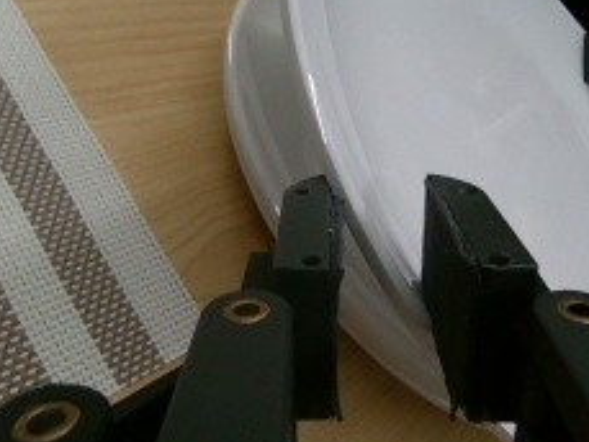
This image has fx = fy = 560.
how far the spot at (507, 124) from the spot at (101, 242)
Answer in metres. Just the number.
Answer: 0.151
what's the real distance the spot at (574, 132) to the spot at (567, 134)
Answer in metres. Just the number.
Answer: 0.007
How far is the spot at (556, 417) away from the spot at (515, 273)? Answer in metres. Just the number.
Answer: 0.018
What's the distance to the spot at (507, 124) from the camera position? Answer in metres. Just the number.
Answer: 0.207
